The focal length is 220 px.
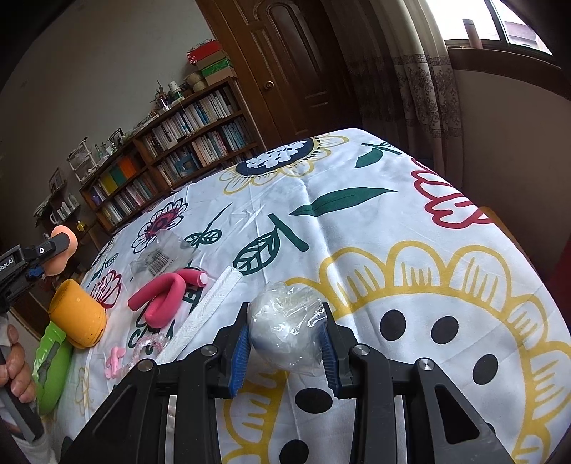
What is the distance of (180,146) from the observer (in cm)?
132.3

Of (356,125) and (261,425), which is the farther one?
(356,125)

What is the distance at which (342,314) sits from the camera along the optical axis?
0.438 ft

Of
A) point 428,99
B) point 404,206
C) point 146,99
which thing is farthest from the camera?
point 146,99

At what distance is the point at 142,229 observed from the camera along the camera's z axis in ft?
1.31

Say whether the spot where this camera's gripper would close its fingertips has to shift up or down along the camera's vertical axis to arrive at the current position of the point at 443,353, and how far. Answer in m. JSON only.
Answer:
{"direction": "down", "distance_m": 0.021}

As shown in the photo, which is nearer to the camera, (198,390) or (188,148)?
(198,390)

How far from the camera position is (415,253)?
0.14 m

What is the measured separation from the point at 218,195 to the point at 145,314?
0.23m

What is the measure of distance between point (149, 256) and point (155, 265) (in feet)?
0.06

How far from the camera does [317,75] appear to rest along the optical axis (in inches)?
49.16

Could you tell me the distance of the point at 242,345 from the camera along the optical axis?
0.288ft

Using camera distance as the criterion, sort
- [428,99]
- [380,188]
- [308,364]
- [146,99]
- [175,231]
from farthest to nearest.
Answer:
[146,99] > [428,99] > [175,231] > [380,188] > [308,364]

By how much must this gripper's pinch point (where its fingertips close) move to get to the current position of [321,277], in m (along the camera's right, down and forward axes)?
(0.024, -0.017, 0.032)

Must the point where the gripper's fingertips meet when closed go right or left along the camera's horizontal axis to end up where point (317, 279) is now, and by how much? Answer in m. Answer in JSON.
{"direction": "right", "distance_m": 0.021}

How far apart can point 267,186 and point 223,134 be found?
131.9cm

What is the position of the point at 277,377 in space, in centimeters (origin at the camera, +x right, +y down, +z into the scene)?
(-0.6, 7.7, 11.9)

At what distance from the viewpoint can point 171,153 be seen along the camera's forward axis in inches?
52.72

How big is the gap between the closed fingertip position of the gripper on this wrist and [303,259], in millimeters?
60

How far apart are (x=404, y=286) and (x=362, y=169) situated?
0.18m

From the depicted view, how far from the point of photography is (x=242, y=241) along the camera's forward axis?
0.749 feet

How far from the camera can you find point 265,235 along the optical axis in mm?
222

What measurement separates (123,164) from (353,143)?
1.81 meters

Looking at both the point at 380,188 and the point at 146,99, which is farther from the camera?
the point at 146,99

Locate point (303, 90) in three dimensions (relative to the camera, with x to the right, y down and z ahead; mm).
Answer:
(120, -1207, 1320)

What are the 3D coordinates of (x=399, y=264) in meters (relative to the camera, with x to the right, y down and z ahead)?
(0.080, 0.009, 0.143)

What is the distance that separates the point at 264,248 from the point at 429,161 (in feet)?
4.07
